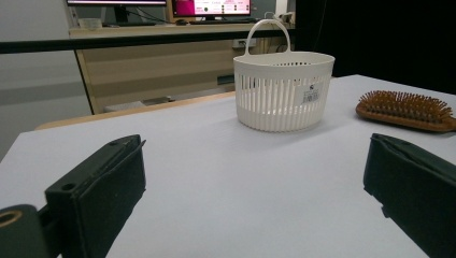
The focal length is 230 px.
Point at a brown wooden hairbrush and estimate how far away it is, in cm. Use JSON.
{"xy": [416, 111], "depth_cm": 34.9}
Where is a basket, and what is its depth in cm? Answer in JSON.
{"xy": [281, 79], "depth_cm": 31.1}
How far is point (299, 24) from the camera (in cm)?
144.1
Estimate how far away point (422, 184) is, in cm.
6.8
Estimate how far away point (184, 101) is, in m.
0.56
